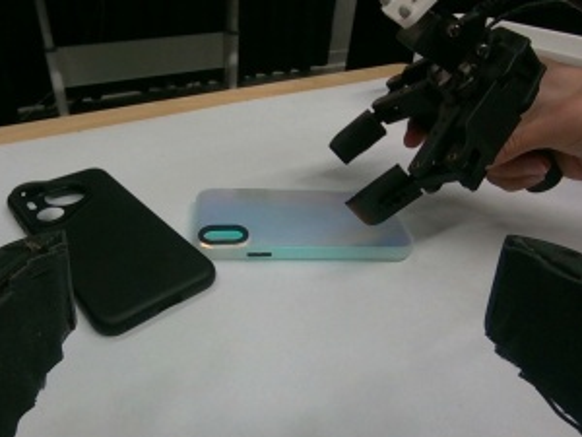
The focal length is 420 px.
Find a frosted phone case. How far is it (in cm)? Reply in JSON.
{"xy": [257, 224], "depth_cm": 28.8}
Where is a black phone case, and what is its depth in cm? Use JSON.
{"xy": [138, 267], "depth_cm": 25.0}
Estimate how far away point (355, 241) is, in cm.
27.8
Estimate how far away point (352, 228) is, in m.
0.290
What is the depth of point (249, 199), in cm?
31.4
